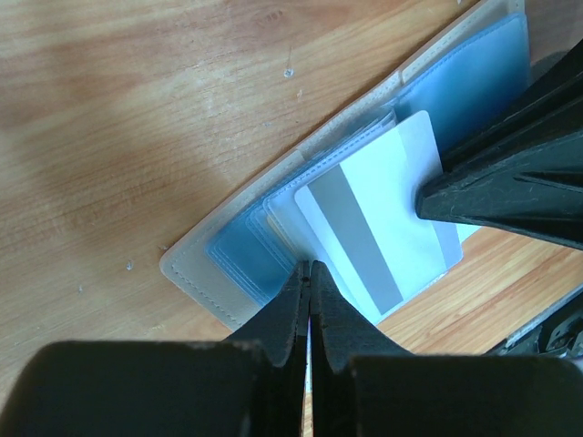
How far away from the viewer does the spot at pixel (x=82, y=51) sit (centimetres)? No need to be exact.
9 centimetres or so.

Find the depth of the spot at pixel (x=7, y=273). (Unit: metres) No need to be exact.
0.11 metres or so.

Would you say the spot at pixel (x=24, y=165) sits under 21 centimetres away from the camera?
yes

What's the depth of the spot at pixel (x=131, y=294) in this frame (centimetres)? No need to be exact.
13 centimetres.

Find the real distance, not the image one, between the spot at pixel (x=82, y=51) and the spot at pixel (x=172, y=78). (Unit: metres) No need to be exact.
~0.02 metres

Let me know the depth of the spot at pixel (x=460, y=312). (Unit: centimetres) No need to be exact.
Estimated at 25 centimetres.

